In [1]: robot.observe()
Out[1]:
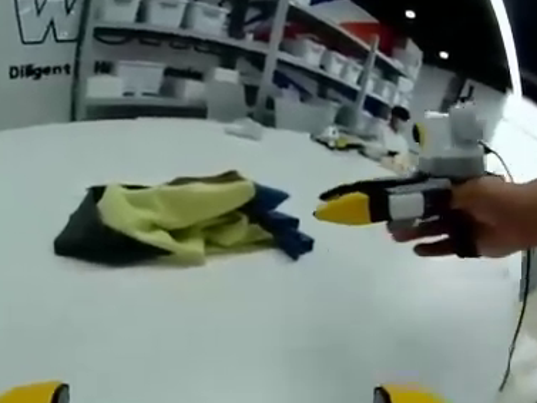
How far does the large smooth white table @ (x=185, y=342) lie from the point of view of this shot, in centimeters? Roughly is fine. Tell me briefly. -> 22 centimeters, roughly.
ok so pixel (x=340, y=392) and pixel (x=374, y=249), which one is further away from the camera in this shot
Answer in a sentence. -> Pixel (x=374, y=249) is farther.
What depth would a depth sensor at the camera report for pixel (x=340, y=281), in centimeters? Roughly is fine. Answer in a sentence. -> It's roughly 37 centimeters from the lens.
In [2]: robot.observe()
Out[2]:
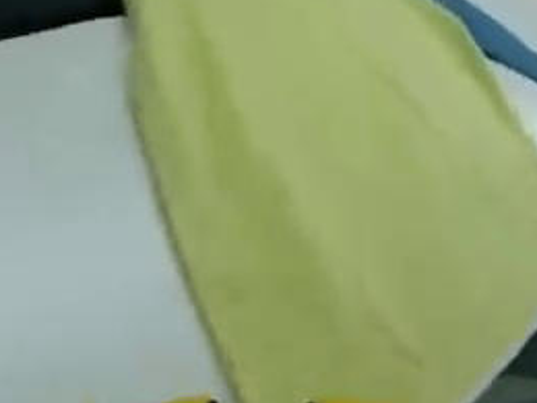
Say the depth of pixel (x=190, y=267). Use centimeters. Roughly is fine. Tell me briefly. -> Maybe 17 centimeters.
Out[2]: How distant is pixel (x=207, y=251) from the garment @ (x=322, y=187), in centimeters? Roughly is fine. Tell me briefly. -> Looks like 7 centimeters.
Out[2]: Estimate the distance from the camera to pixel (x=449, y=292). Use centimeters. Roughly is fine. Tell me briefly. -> 22 centimeters from the camera.
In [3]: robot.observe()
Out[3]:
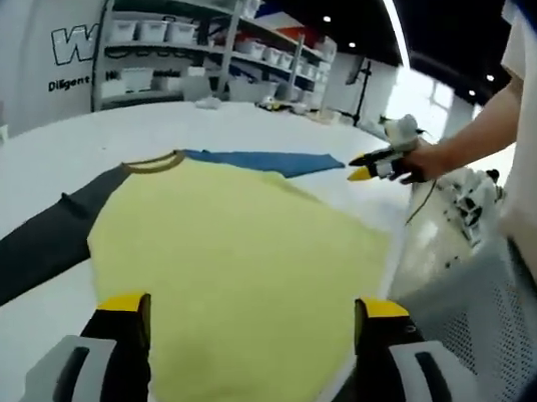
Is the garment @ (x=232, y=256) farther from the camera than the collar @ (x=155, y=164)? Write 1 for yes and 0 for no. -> 0
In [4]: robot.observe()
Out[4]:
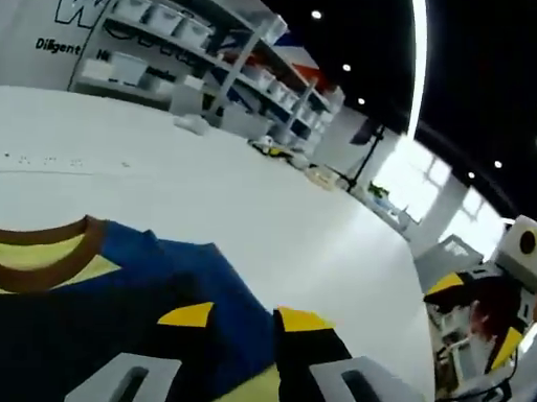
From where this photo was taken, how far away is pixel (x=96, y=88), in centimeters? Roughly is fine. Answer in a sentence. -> The depth is 143 centimeters.
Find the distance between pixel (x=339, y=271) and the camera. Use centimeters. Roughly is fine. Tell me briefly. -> About 37 centimeters.
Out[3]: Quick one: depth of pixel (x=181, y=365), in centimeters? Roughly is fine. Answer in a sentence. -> It's 11 centimeters away.
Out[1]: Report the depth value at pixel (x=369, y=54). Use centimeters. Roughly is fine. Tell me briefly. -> 331 centimeters.
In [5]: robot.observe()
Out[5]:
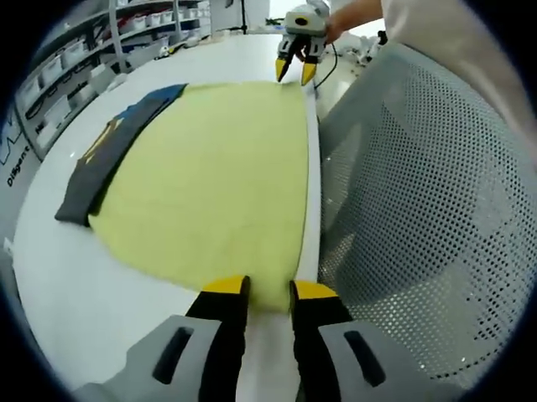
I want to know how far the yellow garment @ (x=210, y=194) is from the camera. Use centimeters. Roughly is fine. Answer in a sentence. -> The camera is 16 centimeters from the yellow garment @ (x=210, y=194).
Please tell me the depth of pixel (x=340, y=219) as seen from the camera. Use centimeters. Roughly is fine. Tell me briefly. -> Depth: 14 centimeters.
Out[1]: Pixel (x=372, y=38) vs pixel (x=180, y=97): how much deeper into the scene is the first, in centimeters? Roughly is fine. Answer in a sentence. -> Pixel (x=372, y=38) is farther by 99 centimeters.
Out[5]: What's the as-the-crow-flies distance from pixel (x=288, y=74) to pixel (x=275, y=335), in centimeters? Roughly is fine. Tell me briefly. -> Around 47 centimeters, point to point.
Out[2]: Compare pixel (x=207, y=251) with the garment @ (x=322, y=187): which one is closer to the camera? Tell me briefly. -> pixel (x=207, y=251)
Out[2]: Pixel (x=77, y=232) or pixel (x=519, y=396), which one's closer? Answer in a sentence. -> Pixel (x=77, y=232) is the nearer one.
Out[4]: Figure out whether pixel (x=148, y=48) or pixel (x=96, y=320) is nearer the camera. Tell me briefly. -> Pixel (x=96, y=320), it seems.
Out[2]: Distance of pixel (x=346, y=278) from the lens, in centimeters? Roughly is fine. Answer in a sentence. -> The camera is 20 centimeters from pixel (x=346, y=278).
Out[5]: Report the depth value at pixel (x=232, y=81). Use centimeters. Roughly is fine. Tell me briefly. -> Estimated at 32 centimeters.
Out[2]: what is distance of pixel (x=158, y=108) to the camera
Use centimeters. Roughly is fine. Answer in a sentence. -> The camera is 19 centimeters from pixel (x=158, y=108).
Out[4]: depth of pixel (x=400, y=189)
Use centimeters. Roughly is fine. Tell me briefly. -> Looks like 503 centimeters.
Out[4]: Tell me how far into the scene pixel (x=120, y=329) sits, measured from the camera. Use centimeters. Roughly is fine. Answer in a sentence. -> It's 10 centimeters away.
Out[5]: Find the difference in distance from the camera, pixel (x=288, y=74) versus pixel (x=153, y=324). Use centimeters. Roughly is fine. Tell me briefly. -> About 25 centimeters further away.
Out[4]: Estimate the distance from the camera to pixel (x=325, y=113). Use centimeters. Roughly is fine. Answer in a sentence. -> That's 463 centimeters.
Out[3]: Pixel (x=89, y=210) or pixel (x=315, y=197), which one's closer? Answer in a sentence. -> Pixel (x=89, y=210) is closest.
